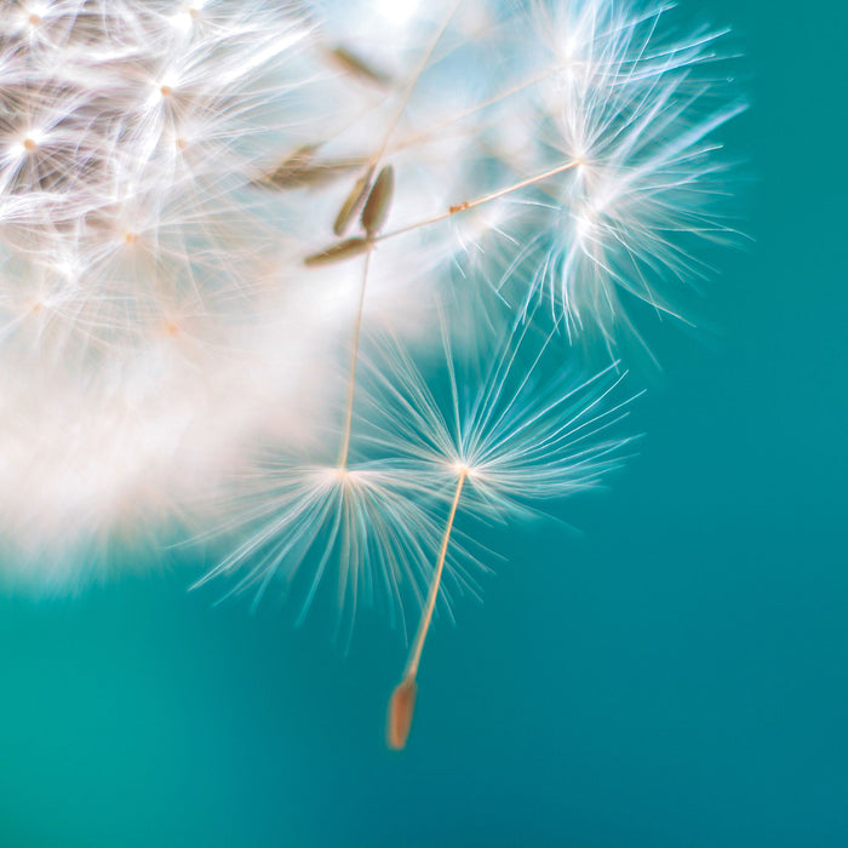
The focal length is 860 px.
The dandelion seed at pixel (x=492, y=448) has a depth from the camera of 0.032 metres.
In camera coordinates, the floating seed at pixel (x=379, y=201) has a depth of 0.030 metres.
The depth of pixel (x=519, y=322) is 0.032 metres.
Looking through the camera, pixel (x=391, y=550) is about 0.033 metres away.
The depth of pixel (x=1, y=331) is 0.031 metres.
